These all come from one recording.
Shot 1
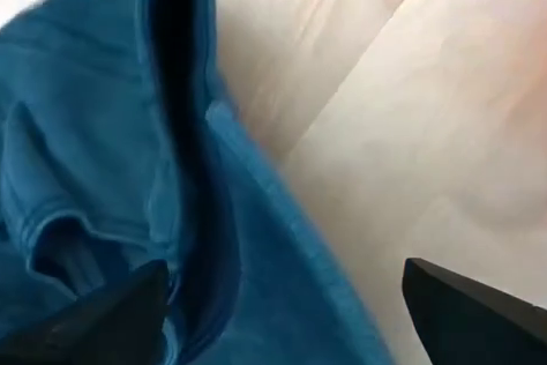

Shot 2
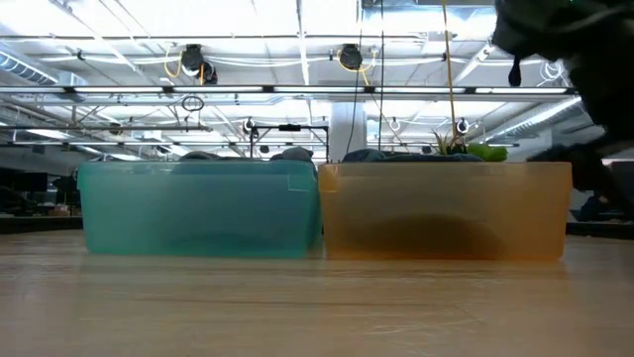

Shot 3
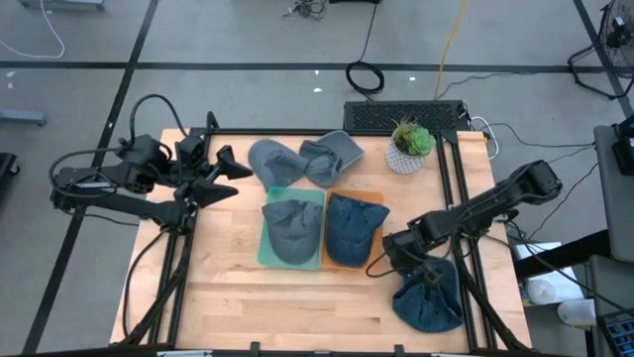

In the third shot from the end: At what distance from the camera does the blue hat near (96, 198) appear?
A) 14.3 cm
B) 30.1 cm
A)
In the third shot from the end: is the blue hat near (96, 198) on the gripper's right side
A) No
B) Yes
A)
